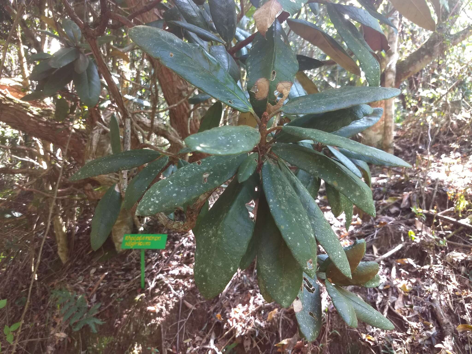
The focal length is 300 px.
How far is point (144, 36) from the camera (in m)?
0.309
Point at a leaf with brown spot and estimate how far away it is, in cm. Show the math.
Position in the image: (270, 70)
Endpoints: (260, 115), (276, 20)
Size in pixels = sqrt((276 - 260)**2 + (115 - 20)**2) = 96 px
Real size ~ 11.2 cm
Distance = focal length * real size / size in pixels = 300 * 11.2 / 96 = 35.0 cm
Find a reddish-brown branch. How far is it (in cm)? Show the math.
Position in the image: (252, 36)
Endpoints: (229, 53), (289, 13)
Size in pixels = sqrt((289 - 229)**2 + (53 - 13)**2) = 72 px
Real size ~ 10.7 cm
Distance = focal length * real size / size in pixels = 300 * 10.7 / 72 = 44.6 cm
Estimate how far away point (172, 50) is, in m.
0.313
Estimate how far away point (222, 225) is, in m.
0.320
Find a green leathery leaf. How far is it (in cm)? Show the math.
Position in the image: (344, 144)
Endpoints: (283, 127), (410, 164)
Size in pixels = sqrt((410 - 283)**2 + (164 - 127)**2) = 132 px
Real size ~ 12.2 cm
Distance = focal length * real size / size in pixels = 300 * 12.2 / 132 = 27.7 cm
